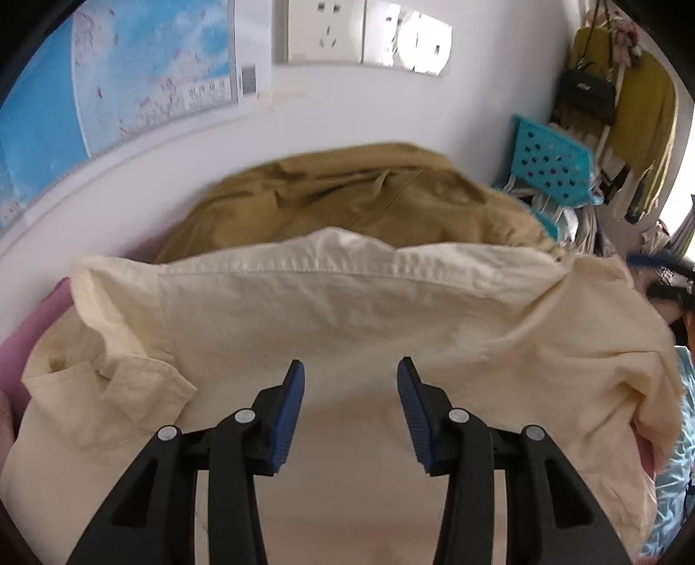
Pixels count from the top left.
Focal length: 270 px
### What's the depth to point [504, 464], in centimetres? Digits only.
5.9

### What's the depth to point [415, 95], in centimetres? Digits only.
24.1

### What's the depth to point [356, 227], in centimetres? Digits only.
17.9

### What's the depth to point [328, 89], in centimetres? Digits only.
18.4

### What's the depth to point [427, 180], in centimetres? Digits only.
21.1

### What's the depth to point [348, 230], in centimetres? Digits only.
17.8

